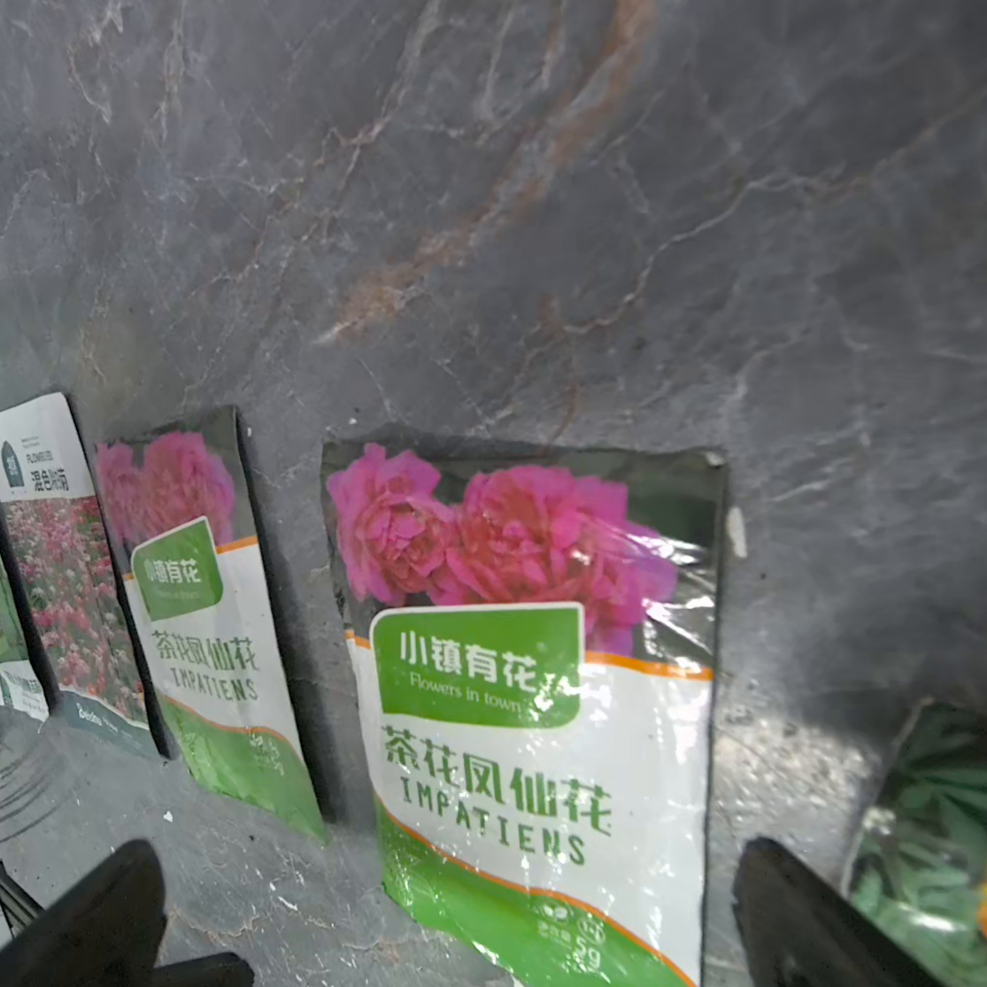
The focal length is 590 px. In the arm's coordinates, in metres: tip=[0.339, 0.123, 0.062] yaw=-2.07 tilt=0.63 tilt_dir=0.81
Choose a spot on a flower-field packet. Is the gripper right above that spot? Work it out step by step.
Flower-field packet: at (527, 581)
Where the gripper would land: (587, 711)
Error right in the image ~ -0.017 m
Error up in the image ~ 0.026 m
Image right, in the arm's axes = (cos(yaw), sin(yaw)) = (cos(-2.07), sin(-2.07)) = (-0.479, -0.878)
Image up, in the arm's axes = (-sin(yaw), cos(yaw)) = (0.878, -0.479)
Move = error right * image right + error up * image up = -0.017 * (-0.479, -0.878) + 0.026 * (0.878, -0.479) = (0.031, 0.002) m
Target = tip + move = (0.339, 0.123) + (0.031, 0.002) = (0.370, 0.125) m
Length of the move = sqrt(0.031**2 + 0.002**2) = 0.031 m
Lined up (within 0.02 m)? 0.031 >= 0.02, so no
